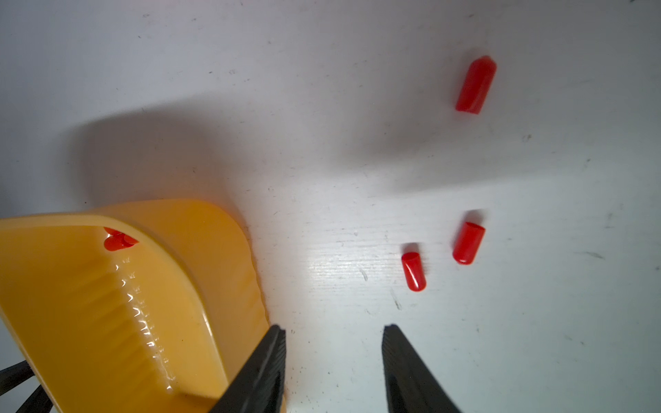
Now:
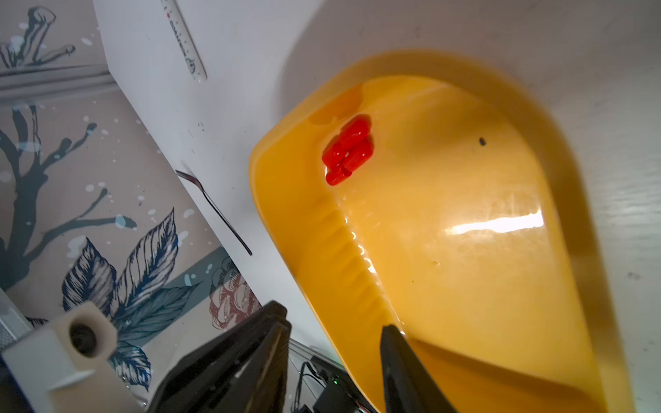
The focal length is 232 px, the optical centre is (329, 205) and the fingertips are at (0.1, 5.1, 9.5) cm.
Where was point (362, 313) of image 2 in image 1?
[127, 375]
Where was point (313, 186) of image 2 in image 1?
[86, 248]
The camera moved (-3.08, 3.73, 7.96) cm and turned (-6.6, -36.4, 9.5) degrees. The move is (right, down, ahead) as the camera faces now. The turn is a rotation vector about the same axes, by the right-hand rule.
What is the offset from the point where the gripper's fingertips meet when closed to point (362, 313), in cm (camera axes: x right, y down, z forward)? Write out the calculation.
In image 1: (127, 375)
Lens distortion: small, but non-square pixels can throw off triangulation
Depth: about 20.8 cm
Right of the camera: about 3.0 cm
Down from the camera: about 9.1 cm
From the fingertips = (right, down, depth) - fingertips = (3.0, 9.1, 20.8) - (0.1, 5.1, 9.5) = (2.9, 4.0, 11.3) cm
Would the fingertips close on that exact spot? no
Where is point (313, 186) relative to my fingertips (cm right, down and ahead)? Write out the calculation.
In image 1: (86, 248)
Lens distortion: small, but non-square pixels can throw off triangulation
Depth: about 17.8 cm
Right of the camera: about -1.2 cm
Down from the camera: about -1.3 cm
From the fingertips = (right, down, depth) - fingertips = (-1.2, -1.3, 17.8) - (0.1, 5.1, 9.5) = (-1.3, -6.4, 8.3) cm
Would the fingertips close on that exact spot? no
